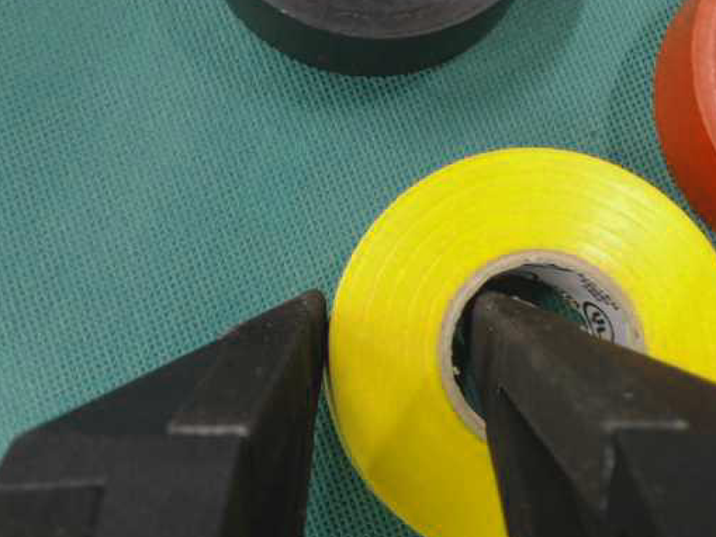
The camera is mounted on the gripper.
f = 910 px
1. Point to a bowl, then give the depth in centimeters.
bowl not found
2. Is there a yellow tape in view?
yes
